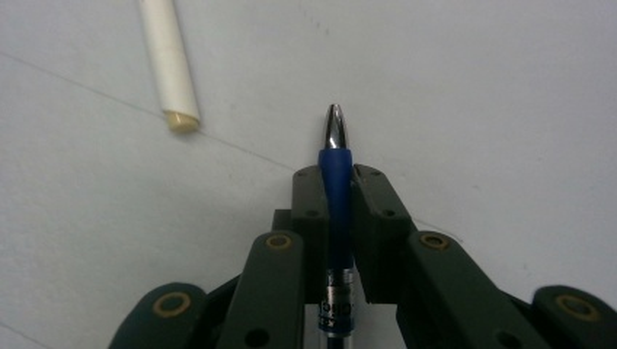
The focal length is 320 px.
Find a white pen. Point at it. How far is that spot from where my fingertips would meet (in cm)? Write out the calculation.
Where the fingertips would meet: pixel (332, 198), depth ≈ 11.2 cm
White pen: pixel (162, 29), depth ≈ 11.4 cm
Ahead = object depth - fingertip depth = 11.4 - 11.2 = 0.2 cm
Right of the fingertips ≈ -6.1 cm
Down from the fingertips ≈ -6.1 cm
Distance = √(ahead² + right² + down²) = √(0.2² + (-6.1)² + (-6.1)²) = 8.6 cm
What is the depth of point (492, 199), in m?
0.113
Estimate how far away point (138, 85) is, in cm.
12.3
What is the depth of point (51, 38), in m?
0.128
